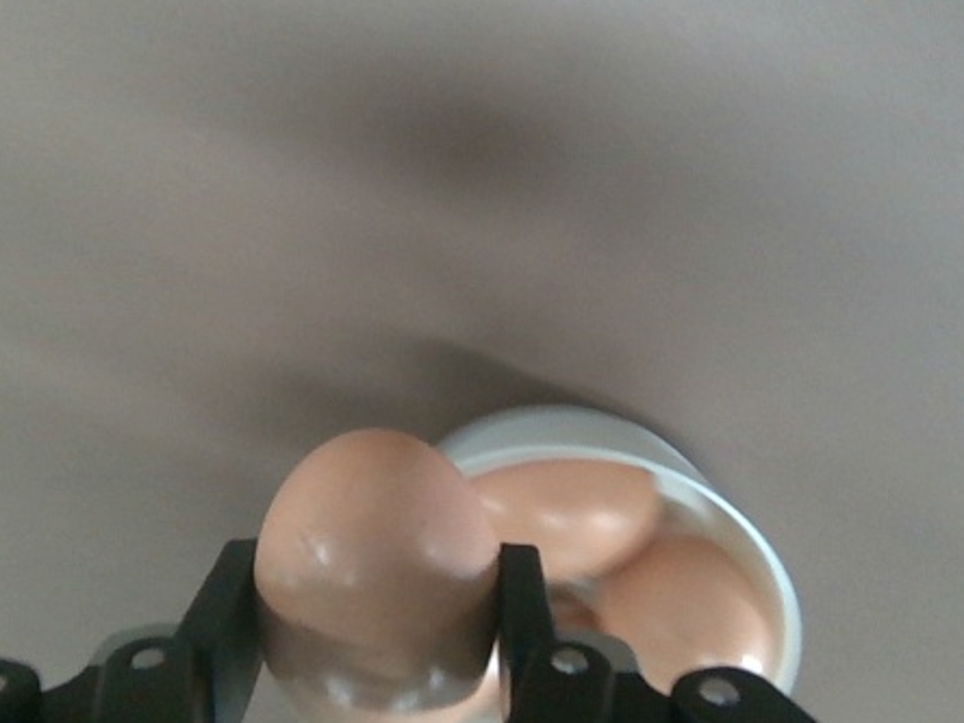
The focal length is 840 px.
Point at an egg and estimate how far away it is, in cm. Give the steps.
Location: (376, 567)
Edges: (256, 589), (492, 597)
Size in pixels = sqrt((492 - 256)^2 + (597 - 589)^2) = 236 px
Real size: about 4.0 cm
Distance from the camera = focal length * real size / size in pixels = 840 * 4.0 / 236 = 14.2 cm
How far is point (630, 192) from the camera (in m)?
0.224
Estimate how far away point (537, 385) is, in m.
0.244
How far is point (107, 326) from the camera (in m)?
0.251
